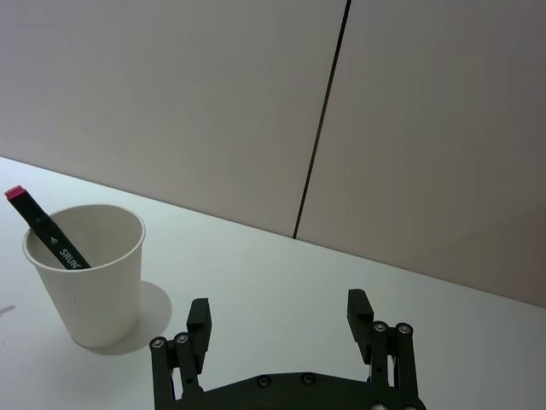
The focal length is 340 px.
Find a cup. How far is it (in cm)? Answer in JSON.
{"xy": [86, 272], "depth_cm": 24.3}
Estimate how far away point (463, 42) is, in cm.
31.9
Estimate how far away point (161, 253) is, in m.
0.434
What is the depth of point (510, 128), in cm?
34.6
